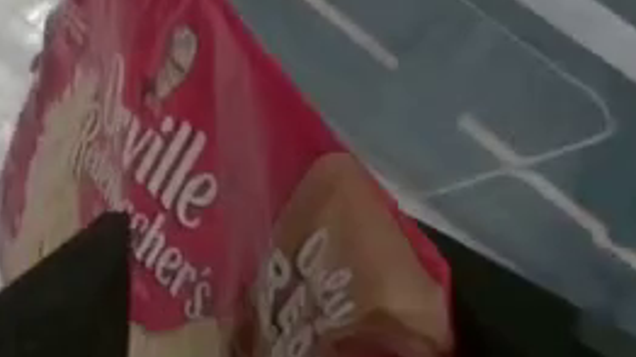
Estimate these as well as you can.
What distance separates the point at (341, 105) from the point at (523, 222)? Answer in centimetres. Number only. 6.5
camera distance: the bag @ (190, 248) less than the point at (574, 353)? Nope.
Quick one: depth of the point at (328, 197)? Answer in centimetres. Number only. 8.5
